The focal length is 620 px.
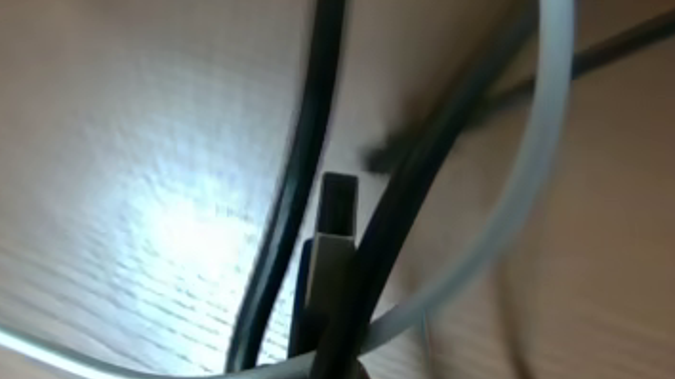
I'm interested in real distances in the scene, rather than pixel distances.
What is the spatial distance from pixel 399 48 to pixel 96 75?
0.084 meters

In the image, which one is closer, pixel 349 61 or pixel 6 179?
pixel 349 61

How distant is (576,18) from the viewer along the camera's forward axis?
15.2 centimetres

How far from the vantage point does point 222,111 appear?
0.553 feet

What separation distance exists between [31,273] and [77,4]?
87 millimetres

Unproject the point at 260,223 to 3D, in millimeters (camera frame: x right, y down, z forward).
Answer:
(-23, 10, 178)

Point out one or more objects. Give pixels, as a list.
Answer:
- dark plug [338,239]

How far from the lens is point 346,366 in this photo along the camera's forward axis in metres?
0.091

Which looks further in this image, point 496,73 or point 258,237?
point 258,237

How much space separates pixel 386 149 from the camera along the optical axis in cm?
16.7

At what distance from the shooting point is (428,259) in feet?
0.576

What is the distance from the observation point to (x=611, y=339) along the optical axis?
17.7 centimetres

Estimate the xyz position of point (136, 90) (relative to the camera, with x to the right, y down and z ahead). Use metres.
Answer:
(-0.056, -0.028, 0.169)

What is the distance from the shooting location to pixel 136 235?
18.3 cm

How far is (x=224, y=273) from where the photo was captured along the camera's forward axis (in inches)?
7.24

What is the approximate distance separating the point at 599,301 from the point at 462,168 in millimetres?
54

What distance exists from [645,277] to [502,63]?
7.0 centimetres
